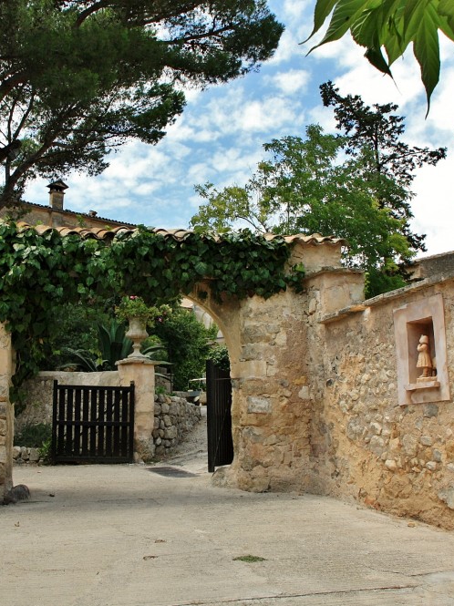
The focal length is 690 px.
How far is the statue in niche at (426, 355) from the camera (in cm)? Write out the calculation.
Edge pixels: (422, 334), (426, 381)
Real size ≈ 39.9 cm
Apparent size = √((426 − 422)² + (381 − 334)²) = 47 px
Depth = focal length × real size / apparent size = 690 × 39.9 / 47 = 585.8 cm
